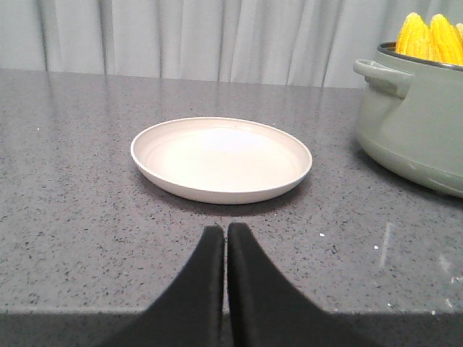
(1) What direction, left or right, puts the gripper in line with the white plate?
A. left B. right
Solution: A
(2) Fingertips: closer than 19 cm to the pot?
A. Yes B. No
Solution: B
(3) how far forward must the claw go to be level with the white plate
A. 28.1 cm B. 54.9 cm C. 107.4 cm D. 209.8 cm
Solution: A
